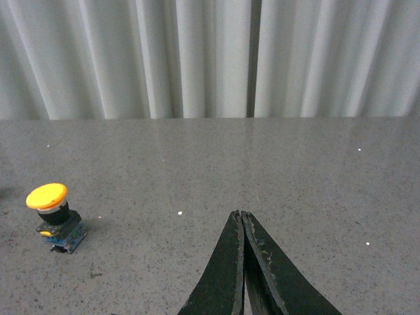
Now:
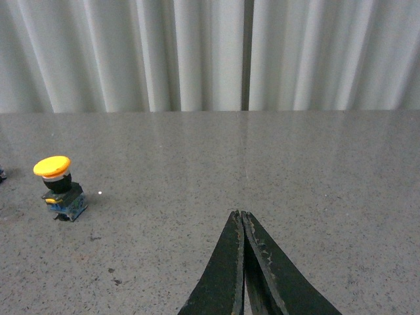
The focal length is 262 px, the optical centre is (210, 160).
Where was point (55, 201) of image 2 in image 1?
[51, 234]
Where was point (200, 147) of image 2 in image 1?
[205, 161]
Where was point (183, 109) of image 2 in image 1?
[185, 116]
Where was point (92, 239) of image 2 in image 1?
[92, 275]
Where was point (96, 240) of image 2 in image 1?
[97, 277]
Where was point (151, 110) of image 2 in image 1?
[152, 117]
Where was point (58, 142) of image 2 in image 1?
[54, 155]
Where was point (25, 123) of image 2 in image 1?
[19, 132]
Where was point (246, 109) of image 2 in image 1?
[251, 116]
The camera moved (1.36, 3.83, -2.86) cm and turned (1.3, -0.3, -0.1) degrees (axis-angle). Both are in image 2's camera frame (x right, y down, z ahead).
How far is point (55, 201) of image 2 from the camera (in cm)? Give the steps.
In image 1: (51, 234)
Lens distortion: small
Corrected for the turn = (51, 234) rotated by (-1.3, 0.3, 0.1) degrees = (52, 240)
Shift in y = 240 - 201 = 39 px
Pixels from centre = 240 - 160 = 80 px
Depth = (focal length · move down - pixels from centre · move ahead) / shift = (262 · 3.83 - 80 · (-2.86)) / 39 = (1003.46 - (-228.8)) / 39 = 1232.26 / 39 = 31.6 cm
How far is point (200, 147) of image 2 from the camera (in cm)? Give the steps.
In image 1: (205, 161)
Lens distortion: small
Corrected for the turn = (205, 161) rotated by (-1.3, 0.3, 0.1) degrees = (206, 167)
Shift in y = 167 - 147 = 20 px
Pixels from centre = 167 - 160 = 7 px
Depth = (focal length · move down - pixels from centre · move ahead) / shift = (262 · 3.83 - 7 · (-2.86)) / 20 = (1003.46 - (-20.02)) / 20 = 1023.48 / 20 = 51.2 cm
